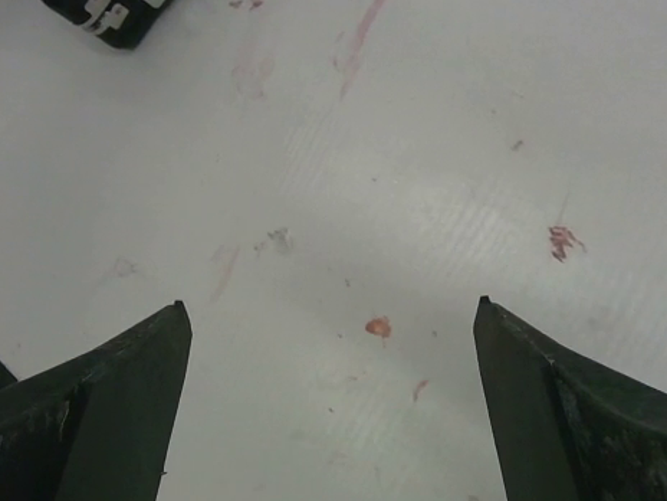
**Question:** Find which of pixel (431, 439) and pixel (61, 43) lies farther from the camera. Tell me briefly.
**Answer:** Between pixel (431, 439) and pixel (61, 43), the more distant from the lens is pixel (61, 43).

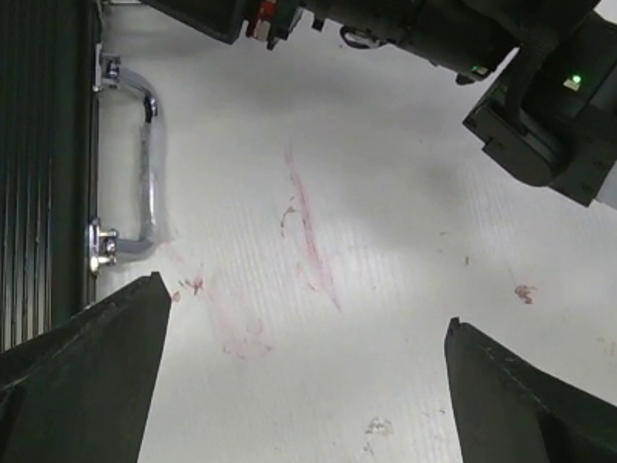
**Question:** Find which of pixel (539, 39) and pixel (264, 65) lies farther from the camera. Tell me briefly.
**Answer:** Between pixel (539, 39) and pixel (264, 65), the more distant from the lens is pixel (264, 65).

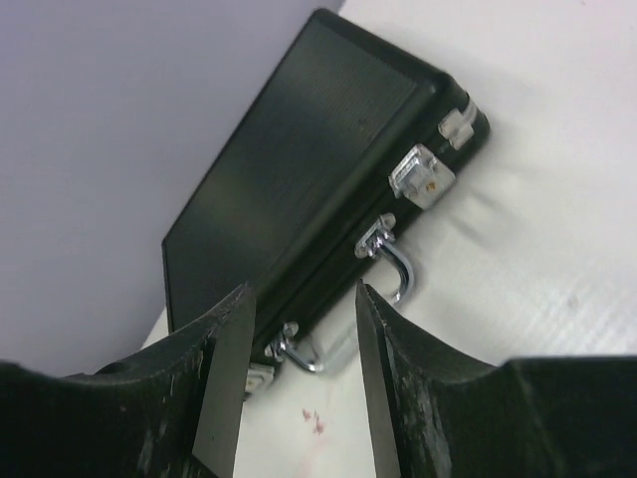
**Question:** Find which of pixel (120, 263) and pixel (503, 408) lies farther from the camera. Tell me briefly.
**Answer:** Between pixel (120, 263) and pixel (503, 408), the more distant from the lens is pixel (120, 263).

